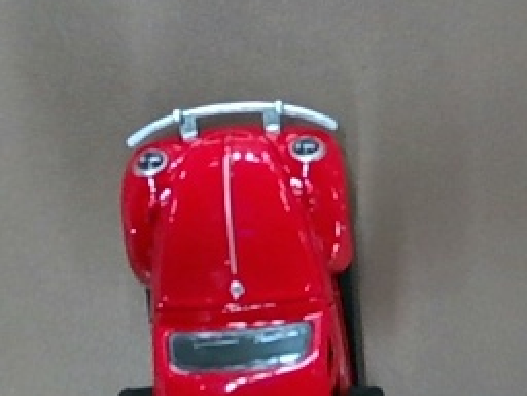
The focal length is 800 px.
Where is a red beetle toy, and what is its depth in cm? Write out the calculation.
Pixel: (235, 205)
Edge pixels: (152, 369), (347, 349)
Apparent size = sqrt((347 - 152)**2 + (369 - 349)**2) = 196 px
Actual size ~ 3.5 cm
Distance = focal length * actual size / apparent size = 800 * 3.5 / 196 = 14.3 cm
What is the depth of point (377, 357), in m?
0.18
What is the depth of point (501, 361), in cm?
17.7
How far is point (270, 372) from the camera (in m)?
0.14
